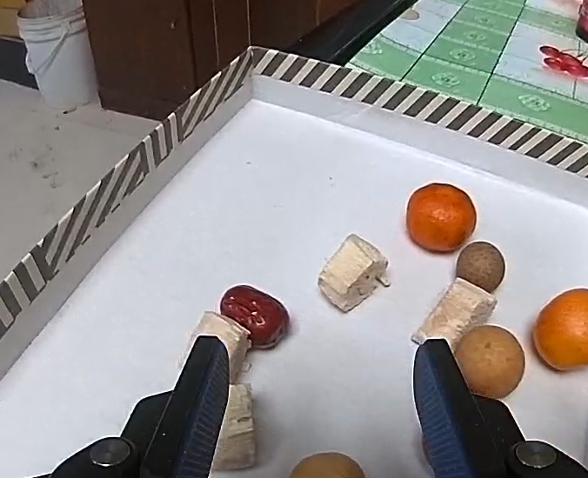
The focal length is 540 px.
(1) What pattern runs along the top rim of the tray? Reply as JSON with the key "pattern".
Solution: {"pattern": "diagonal stripes"}
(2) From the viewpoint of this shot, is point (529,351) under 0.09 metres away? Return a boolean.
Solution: False
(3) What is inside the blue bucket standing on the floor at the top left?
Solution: The bucket is white, not blue.
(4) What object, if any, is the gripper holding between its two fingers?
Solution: Nothing; it isn't holding anything.
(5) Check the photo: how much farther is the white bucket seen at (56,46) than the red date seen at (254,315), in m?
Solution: 1.400 metres
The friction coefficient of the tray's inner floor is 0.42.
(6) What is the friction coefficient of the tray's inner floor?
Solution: The friction coefficient of the tray's inner floor is 0.42.
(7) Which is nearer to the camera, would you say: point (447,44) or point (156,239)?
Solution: Point (156,239)
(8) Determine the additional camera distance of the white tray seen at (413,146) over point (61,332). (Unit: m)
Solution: 0.091 metres
